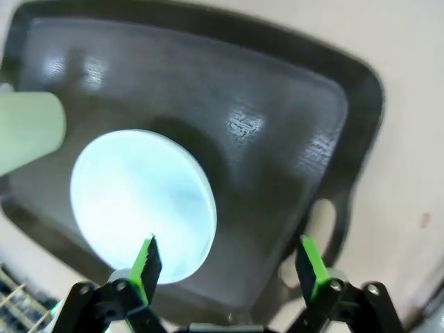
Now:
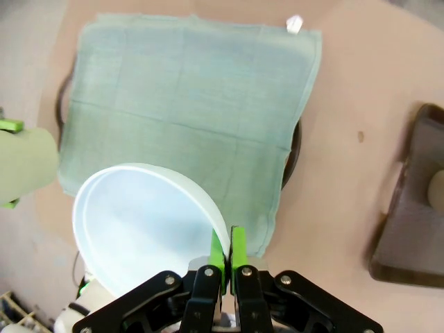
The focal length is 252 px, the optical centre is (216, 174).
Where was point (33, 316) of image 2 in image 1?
[23, 288]
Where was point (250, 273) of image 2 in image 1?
on the gripper
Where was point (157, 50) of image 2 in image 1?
[92, 38]
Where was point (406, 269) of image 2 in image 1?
out of view
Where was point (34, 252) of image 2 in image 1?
hidden
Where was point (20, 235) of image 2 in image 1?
hidden
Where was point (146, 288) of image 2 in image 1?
on the gripper
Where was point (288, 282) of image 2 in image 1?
on the gripper
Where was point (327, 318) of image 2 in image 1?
on the gripper
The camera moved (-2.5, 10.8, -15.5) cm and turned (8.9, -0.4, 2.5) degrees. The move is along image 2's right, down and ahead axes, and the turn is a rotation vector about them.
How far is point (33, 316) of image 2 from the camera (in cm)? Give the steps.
In image 1: (23, 288)
Lens distortion: too large to triangulate
Depth by eye ≈ 222.4 cm
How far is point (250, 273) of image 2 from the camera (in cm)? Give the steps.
In image 1: it moves with the camera, so can't triangulate
Depth by eye ≈ 10.2 cm
